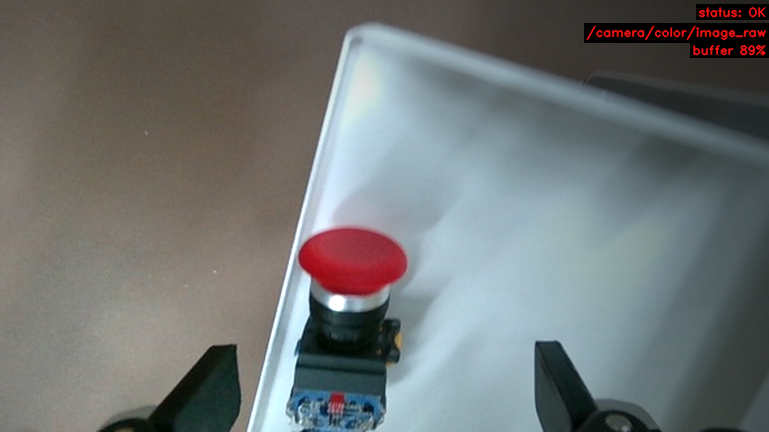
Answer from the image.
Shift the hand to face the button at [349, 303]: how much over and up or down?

left 1.5 centimeters, up 0.6 centimeters

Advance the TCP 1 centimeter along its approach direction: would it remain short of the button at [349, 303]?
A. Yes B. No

A.

